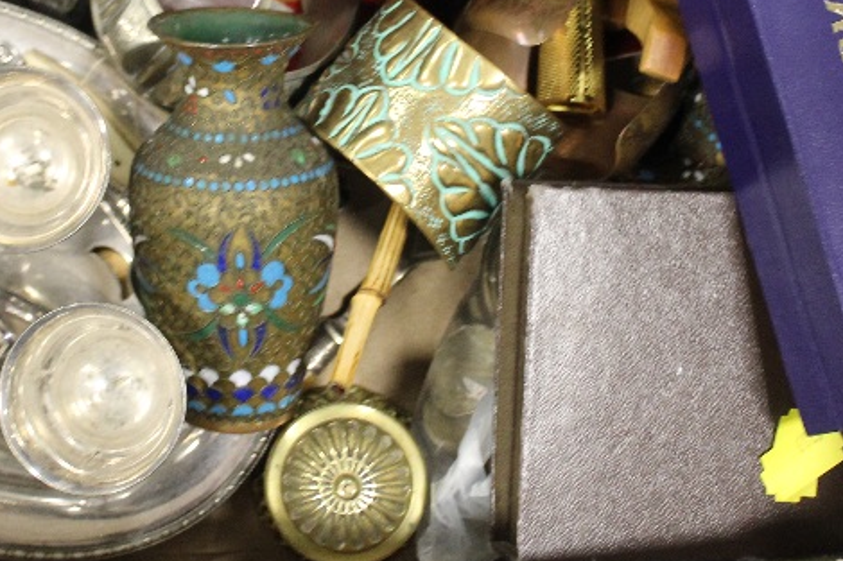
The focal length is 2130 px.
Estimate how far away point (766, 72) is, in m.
0.545
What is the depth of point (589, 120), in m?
0.612
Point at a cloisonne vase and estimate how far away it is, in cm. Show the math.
Pixel: (234, 219)
Endpoints: (226, 8), (241, 431)
Size in pixels = √((241 − 226)² + (431 − 8)²) = 423 px
Actual size ≈ 10.9 cm
Depth = focal length × actual size ÷ size in pixels = 2130 × 10.9 ÷ 423 = 54.9 cm
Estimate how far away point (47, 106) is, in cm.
56.8
